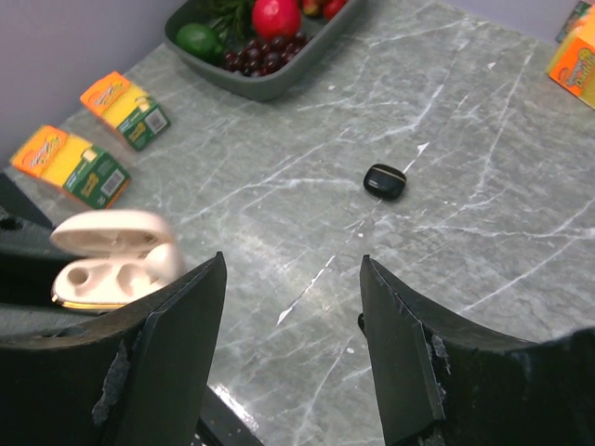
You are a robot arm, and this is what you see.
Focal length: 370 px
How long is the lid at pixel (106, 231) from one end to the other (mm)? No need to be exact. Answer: 51 millimeters.
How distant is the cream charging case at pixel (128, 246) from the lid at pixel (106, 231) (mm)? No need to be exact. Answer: 12 millimeters.
